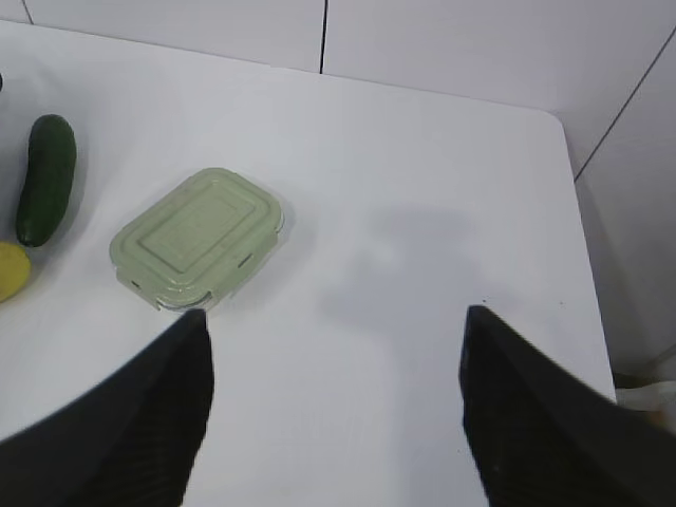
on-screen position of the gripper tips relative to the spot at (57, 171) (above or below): below
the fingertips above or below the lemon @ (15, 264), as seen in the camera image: below
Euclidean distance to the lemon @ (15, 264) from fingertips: 429mm
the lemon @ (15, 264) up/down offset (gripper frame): down: 136mm
